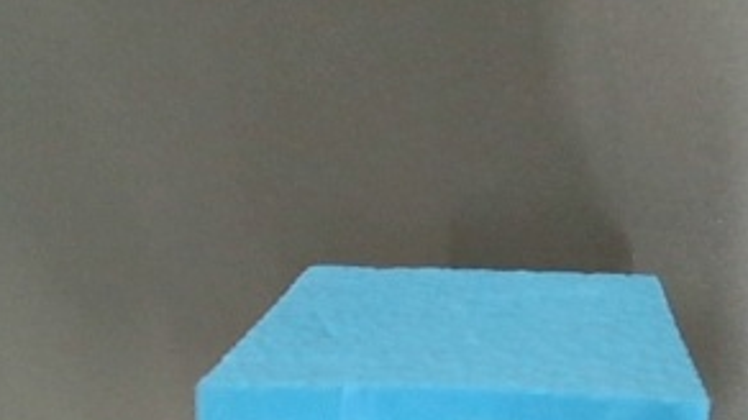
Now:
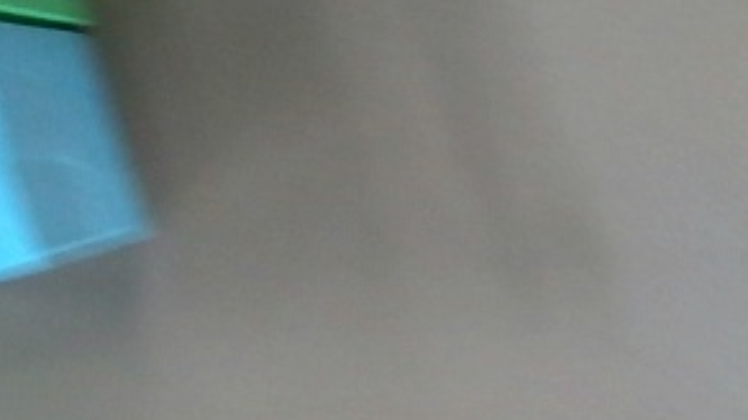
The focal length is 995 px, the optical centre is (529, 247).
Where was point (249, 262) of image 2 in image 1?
out of view
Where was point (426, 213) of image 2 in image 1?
out of view
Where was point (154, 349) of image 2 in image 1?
out of view
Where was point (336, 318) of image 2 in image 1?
out of view
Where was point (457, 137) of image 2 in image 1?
out of view
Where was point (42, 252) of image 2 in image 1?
out of view
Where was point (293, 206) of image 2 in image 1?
out of view
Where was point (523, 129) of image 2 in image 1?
out of view
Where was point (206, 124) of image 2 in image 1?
out of view
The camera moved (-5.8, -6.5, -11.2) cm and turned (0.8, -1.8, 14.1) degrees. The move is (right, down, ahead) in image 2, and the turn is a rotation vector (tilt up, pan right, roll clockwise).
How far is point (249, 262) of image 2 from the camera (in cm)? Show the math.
Same point in image 1: out of view, so can't triangulate
Estimated depth ≈ 29.2 cm
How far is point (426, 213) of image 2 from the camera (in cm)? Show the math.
Same point in image 1: out of view, so can't triangulate
Estimated depth ≈ 28.8 cm
